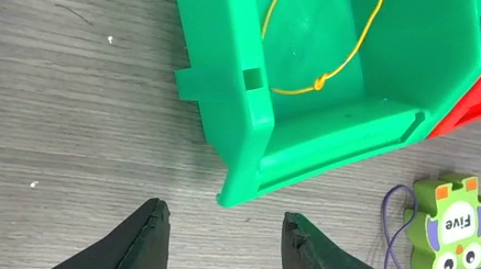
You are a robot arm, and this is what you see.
1. To extend this photo's scene beyond the green owl block at column 451, row 231, continuing away from the gripper, should I add canvas on the left or right edge?
Right
2. If x were measured leftward from the right edge, which of the green owl block at column 451, row 231 and the image centre would have the higher x, the object or the centre?
The centre
